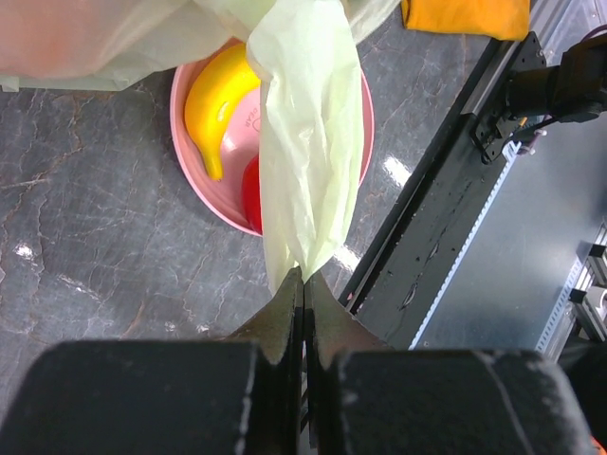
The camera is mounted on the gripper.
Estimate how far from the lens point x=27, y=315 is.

Approx. 26.4 cm

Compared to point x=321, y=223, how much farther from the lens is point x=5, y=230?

Approx. 10.9 cm

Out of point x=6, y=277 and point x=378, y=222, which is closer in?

Point x=6, y=277

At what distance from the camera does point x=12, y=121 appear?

Approx. 24.3 cm

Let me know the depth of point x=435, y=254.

Approx. 50.2 cm

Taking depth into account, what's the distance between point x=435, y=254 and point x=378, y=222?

Approx. 11.7 cm

